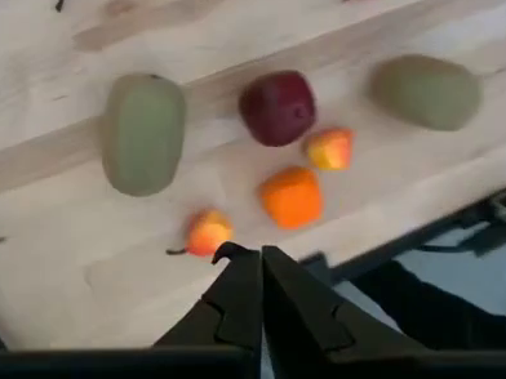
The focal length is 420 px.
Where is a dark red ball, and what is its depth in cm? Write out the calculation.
Position in the image: (278, 107)
Endpoints: (266, 74), (289, 143)
Apparent size = √((289 − 266)² + (143 − 74)²) = 73 px
True size ≈ 4.2 cm
Depth = focal length × true size ÷ apparent size = 420 × 4.2 ÷ 73 = 24.2 cm
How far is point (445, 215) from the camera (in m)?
0.38
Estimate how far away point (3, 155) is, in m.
0.26
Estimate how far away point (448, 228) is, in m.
0.38
